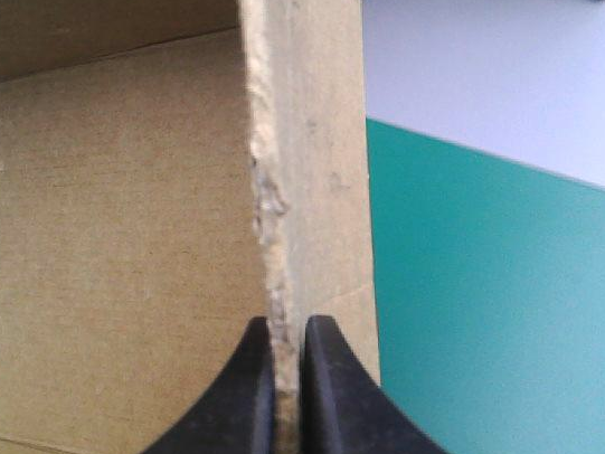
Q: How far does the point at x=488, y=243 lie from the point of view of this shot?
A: Approximately 52.5 cm.
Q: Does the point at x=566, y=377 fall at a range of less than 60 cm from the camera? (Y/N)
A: Y.
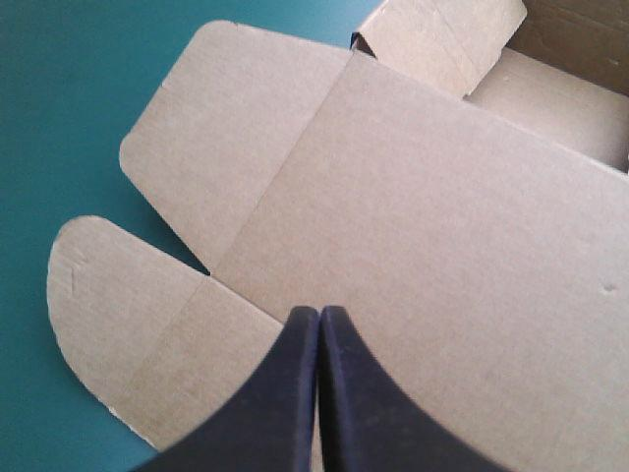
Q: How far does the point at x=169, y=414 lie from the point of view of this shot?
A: Approximately 29.7 cm.
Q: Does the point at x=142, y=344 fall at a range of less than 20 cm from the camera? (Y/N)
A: N.
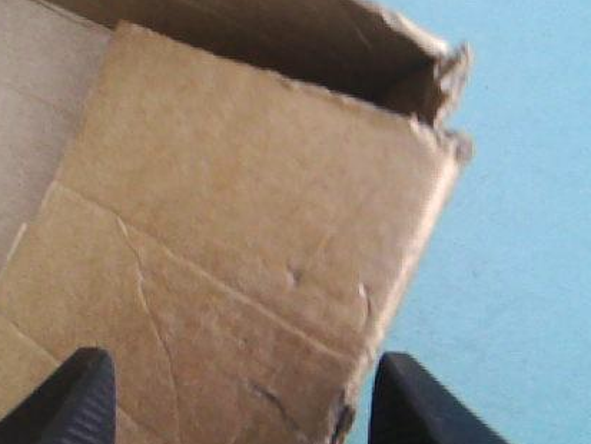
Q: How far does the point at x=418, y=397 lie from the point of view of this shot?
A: Approximately 10.3 cm.
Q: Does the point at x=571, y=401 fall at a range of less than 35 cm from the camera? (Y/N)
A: Y.
